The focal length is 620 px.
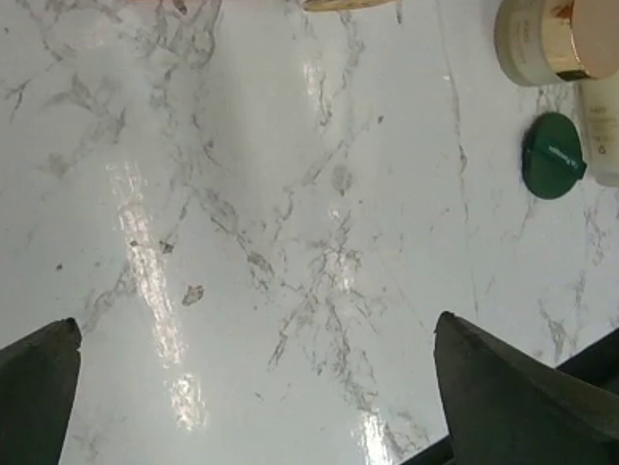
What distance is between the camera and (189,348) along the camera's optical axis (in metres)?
0.270

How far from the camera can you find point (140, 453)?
0.262m

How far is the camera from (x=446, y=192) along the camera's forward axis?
1.143 ft

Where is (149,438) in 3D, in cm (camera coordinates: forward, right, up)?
(26.4, -7.0, -9.0)

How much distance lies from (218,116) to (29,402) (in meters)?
0.174

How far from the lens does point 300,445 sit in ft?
1.021

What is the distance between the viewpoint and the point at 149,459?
0.870ft

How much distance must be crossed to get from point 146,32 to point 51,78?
4.2 cm

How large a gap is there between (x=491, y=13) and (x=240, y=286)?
0.678ft

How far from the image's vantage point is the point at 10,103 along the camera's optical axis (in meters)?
0.218

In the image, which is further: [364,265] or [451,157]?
[451,157]

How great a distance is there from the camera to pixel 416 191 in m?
0.335

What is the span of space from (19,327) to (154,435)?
0.253ft

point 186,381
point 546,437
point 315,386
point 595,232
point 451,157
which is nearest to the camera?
point 546,437

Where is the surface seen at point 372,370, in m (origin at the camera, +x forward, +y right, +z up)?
(0.333, 0.033, -0.074)

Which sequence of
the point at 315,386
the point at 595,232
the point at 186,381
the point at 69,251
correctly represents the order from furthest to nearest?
the point at 595,232
the point at 315,386
the point at 186,381
the point at 69,251

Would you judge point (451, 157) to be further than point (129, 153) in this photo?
Yes

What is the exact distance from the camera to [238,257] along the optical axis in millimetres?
279

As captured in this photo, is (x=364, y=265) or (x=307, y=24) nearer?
(x=307, y=24)

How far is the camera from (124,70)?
24.1 centimetres

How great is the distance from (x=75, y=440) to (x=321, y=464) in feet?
0.432

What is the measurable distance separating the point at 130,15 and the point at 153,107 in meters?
0.036

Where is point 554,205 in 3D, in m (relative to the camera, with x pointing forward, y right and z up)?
(0.403, 0.153, 0.017)
